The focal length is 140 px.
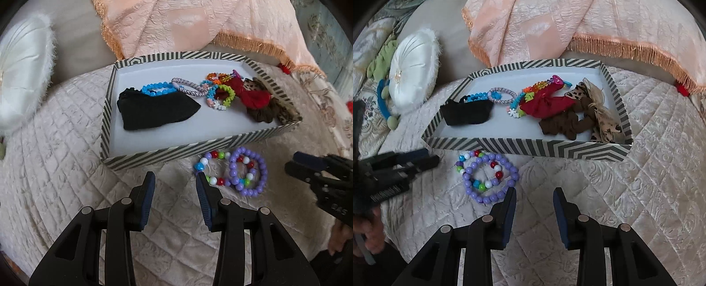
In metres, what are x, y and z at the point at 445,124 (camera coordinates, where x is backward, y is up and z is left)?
(-0.272, 0.044, 0.185)

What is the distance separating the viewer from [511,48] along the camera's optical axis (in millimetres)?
353

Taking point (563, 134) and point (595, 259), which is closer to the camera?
point (595, 259)

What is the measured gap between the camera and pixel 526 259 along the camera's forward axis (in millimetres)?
103

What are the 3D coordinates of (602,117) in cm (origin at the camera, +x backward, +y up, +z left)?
(-14.6, 3.1, -8.4)

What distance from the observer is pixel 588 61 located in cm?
25.2

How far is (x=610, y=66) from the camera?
0.301m

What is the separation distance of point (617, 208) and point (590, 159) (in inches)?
2.61

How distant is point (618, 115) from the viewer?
0.546 feet

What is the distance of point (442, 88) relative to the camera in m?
0.469

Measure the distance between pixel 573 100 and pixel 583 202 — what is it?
121 millimetres

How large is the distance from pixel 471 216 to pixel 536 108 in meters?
0.161

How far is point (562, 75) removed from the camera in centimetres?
28.8

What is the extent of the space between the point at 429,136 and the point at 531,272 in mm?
282

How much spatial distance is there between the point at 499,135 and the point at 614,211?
18.6 cm

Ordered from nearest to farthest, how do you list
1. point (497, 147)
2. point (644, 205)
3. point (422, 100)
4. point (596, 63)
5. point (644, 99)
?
point (644, 205)
point (497, 147)
point (644, 99)
point (596, 63)
point (422, 100)

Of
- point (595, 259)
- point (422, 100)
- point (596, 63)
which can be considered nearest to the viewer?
point (595, 259)

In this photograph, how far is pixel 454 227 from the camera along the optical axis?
13.6 centimetres

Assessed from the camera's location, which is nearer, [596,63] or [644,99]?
[644,99]

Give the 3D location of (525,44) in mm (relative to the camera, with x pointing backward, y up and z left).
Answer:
(-328, 279, 12)

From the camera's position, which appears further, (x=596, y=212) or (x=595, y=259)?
(x=596, y=212)

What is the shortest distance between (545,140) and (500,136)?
9.2 centimetres

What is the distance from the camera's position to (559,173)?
0.158m
